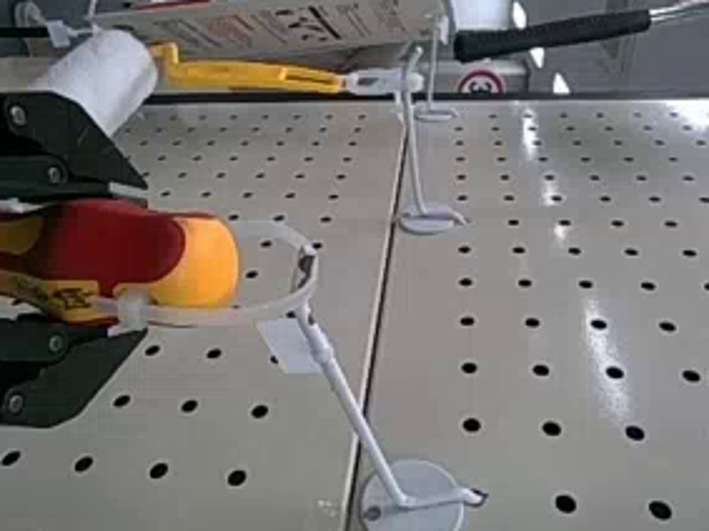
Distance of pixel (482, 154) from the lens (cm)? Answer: 39.5 cm
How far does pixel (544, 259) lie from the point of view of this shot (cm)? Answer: 28.4 cm
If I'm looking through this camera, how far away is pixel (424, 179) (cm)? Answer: 36.9 cm
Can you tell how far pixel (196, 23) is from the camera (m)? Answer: 0.418 m
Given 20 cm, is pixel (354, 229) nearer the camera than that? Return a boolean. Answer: false
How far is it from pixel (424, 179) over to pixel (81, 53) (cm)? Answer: 21.5 cm
